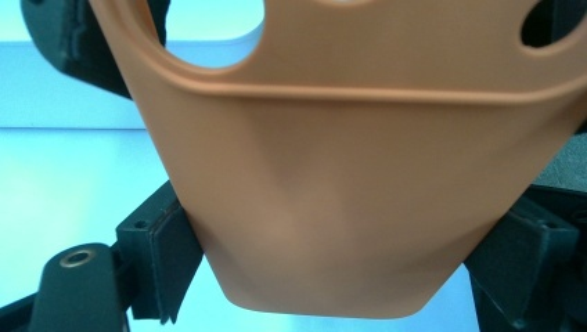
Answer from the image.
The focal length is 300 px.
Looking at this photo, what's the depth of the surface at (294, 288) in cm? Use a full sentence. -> Looking through the camera, the surface at (294, 288) is about 8.9 cm away.
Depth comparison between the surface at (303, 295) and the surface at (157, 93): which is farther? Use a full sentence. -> Comparing the surface at (157, 93) and the surface at (303, 295), the more distant object is the surface at (303, 295).
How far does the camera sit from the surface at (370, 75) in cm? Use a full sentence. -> The range from the camera to the surface at (370, 75) is 3.9 cm.
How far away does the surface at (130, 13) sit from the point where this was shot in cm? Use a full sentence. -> The surface at (130, 13) appears at a camera distance of 3.8 cm.
